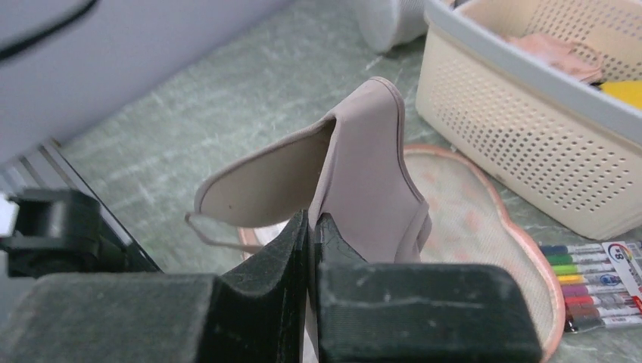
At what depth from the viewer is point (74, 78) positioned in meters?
0.52

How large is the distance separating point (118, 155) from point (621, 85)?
0.75 meters

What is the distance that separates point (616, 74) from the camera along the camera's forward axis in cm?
49.4

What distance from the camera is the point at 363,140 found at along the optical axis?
0.14 m

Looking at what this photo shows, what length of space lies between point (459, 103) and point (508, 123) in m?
0.07

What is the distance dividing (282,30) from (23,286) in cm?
61.6

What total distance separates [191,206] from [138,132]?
192 millimetres

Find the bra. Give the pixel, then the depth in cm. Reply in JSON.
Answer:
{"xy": [365, 178], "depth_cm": 15.1}

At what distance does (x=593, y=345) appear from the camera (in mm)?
359

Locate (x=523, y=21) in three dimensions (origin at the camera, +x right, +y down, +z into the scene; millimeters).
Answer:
(332, -268, 548)

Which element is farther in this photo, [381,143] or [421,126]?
[421,126]

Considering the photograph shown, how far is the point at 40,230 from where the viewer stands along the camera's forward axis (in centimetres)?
29.6

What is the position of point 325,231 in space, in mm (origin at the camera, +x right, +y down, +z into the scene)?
(0, 18, 116)

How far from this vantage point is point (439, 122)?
50.5 centimetres

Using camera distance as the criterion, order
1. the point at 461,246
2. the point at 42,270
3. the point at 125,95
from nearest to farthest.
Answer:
the point at 42,270 → the point at 461,246 → the point at 125,95

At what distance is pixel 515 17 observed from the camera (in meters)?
0.55

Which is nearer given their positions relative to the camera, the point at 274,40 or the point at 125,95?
the point at 125,95

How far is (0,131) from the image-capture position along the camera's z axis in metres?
0.49
